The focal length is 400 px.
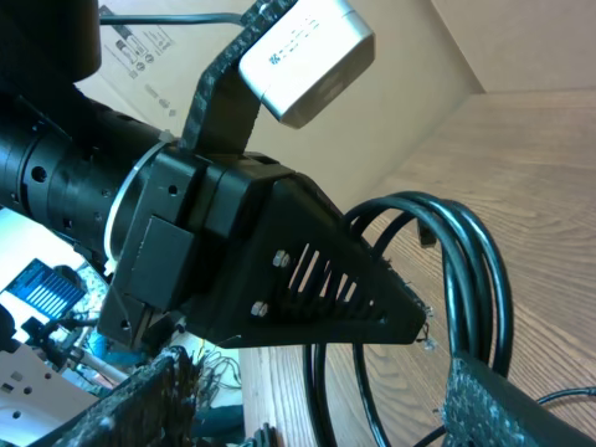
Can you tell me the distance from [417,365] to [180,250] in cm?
45.0

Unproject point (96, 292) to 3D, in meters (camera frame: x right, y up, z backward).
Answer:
(-1.521, -0.522, -3.161)

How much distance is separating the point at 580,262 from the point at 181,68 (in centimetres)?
76.0

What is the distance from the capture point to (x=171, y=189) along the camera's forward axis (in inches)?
4.73

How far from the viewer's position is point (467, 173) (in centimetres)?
71.8

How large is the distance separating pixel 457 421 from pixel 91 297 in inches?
129.96

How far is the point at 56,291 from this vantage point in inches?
94.07

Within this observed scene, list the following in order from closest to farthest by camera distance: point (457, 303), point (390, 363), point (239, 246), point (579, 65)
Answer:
point (457, 303) < point (239, 246) < point (390, 363) < point (579, 65)

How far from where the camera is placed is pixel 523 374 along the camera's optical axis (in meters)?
0.387

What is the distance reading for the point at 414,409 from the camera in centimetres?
45.5

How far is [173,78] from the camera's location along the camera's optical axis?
2.695ft

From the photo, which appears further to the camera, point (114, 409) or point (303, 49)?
point (303, 49)

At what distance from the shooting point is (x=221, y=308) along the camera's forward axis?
148 mm

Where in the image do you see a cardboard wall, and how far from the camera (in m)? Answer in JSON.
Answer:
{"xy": [431, 50], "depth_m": 0.923}

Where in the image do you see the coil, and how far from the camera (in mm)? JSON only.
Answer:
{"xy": [472, 286], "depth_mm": 113}

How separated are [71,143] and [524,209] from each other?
0.563m

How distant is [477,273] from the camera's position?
0.114m

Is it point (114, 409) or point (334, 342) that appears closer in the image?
point (114, 409)

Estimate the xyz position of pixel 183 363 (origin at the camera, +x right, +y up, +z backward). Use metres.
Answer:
(-0.023, -0.029, -0.085)
